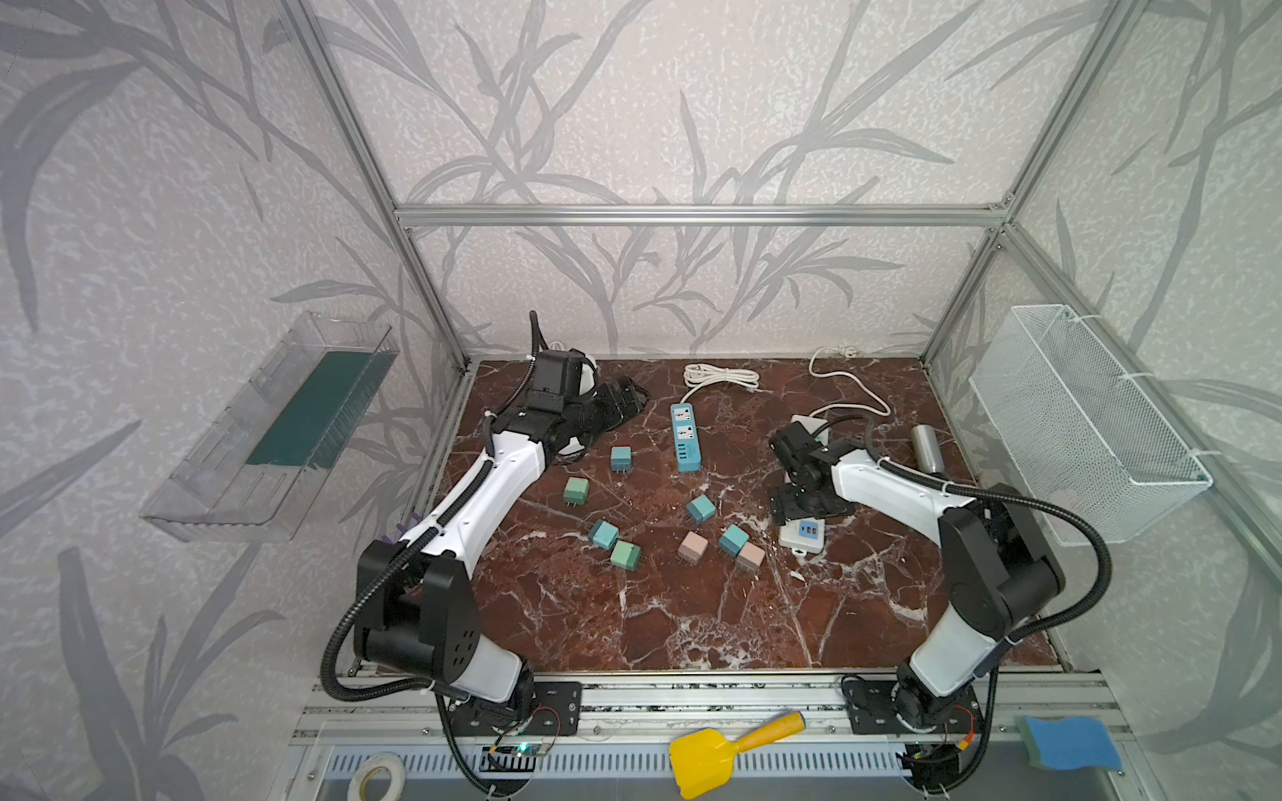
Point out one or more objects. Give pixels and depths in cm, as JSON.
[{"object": "teal plug adapter", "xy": [702, 508], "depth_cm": 95.9}, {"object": "teal plug adapter", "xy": [734, 539], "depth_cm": 91.8}, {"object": "teal plug adapter", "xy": [605, 534], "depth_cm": 92.5}, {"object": "metal cylinder", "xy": [929, 455], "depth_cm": 102.7}, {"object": "teal power strip", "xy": [684, 428], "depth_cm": 107.5}, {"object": "teal plug adapter near strip", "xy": [621, 458], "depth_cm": 103.2}]
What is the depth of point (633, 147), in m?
0.90
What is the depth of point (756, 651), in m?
0.82
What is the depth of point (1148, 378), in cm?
69.9
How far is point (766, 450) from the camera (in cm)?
107.1
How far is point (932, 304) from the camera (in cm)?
117.3
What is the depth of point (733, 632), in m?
0.83
